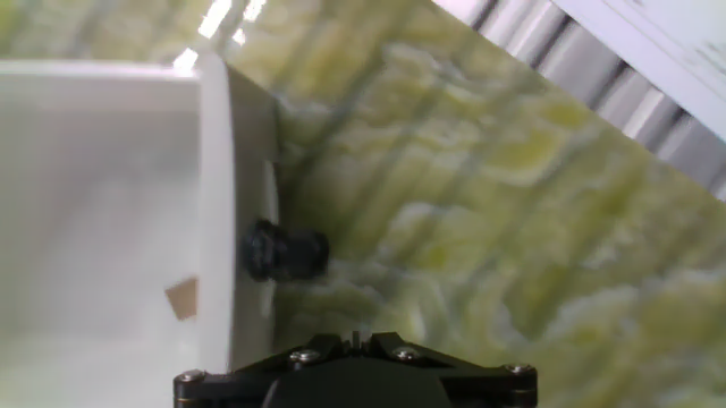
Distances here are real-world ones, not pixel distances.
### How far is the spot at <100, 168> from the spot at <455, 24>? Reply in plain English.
The distance is about 23.2cm.

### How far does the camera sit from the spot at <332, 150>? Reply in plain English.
Approximately 30.5cm.

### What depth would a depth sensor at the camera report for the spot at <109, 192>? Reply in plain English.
It's 31.8cm away.

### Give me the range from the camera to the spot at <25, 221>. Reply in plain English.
I'd estimate 32.2cm.

